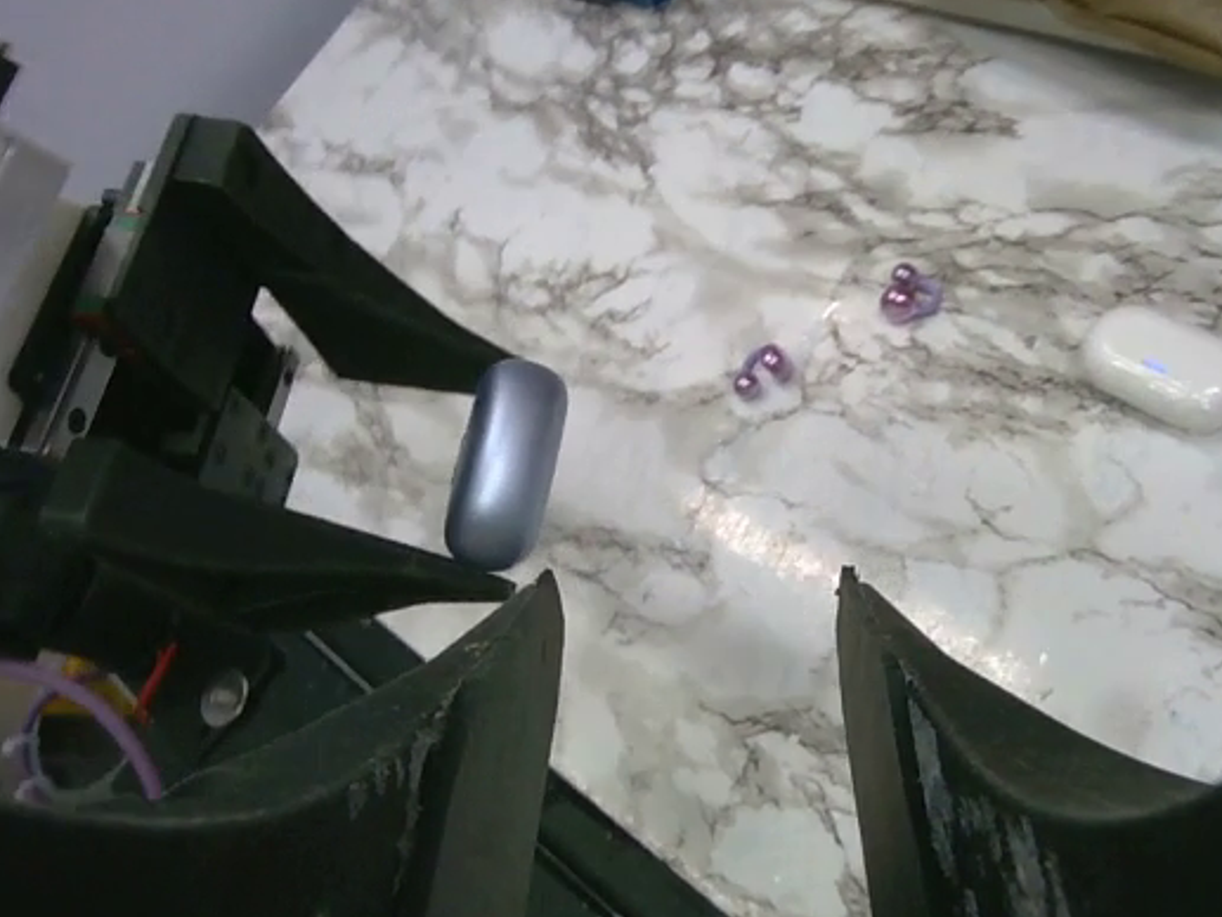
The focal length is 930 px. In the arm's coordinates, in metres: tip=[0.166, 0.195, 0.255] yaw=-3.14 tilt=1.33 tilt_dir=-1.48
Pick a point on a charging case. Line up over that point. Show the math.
Charging case: at (1171, 369)
Going straight down, the gripper lands at: (934, 786)
Offset right in the image: about 0.112 m
Offset up in the image: about 0.148 m
Image right, in the arm's axes = (cos(yaw), sin(yaw)) = (cos(-3.14), sin(-3.14)) = (-1.000, -0.002)
Image up, in the arm's axes = (-sin(yaw), cos(yaw)) = (0.002, -1.000)
Move = offset right * image right + offset up * image up = 0.112 * (-1.000, -0.002) + 0.148 * (0.002, -1.000) = (-0.112, -0.148) m
Goal = tip + move = (0.166, 0.195) + (-0.112, -0.148) = (0.054, 0.047) m
Distance to move = sqrt((-0.112)^2 + (-0.148)^2) = 0.186 m
Lined up already (within 0.02 m)? 0.186 >= 0.02, so no
